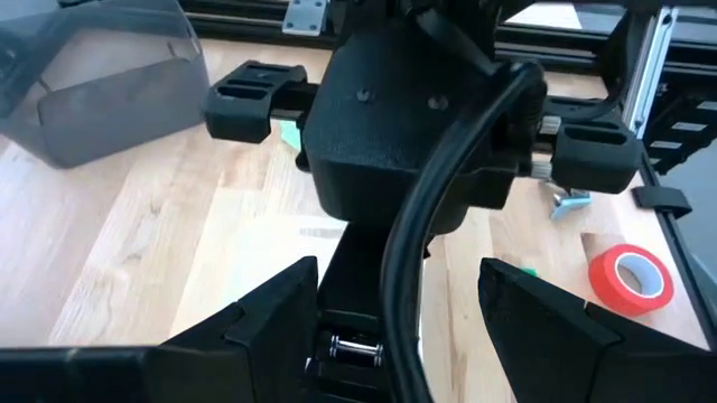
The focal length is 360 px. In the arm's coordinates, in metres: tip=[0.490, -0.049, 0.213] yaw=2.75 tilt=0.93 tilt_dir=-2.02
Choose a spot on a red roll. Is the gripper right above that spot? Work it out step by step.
Red roll: pixel (631, 302)
Going straight down, the gripper lands at: (354, 377)
Gap right in the picture ≈ 0.237 m
Gap up in the picture ≈ 0.056 m
Picture right, in the arm's axes = (cos(yaw), sin(yaw)) = (cos(2.75), sin(2.75)) = (-0.924, 0.382)
Picture up, in the arm's axes = (-sin(yaw), cos(yaw)) = (-0.382, -0.924)
Move = gap right × picture right + gap up × picture up = 0.237 × (-0.924, 0.382) + 0.056 × (-0.382, -0.924) = (-0.240, 0.039) m
New position = tip + move = (0.490, -0.049) + (-0.240, 0.039) = (0.250, -0.010) m
Length of the move = √((-0.240)² + 0.039²) = 0.243 m
Lined up (within 0.02 m)? 0.243 ≥ 0.02, so no
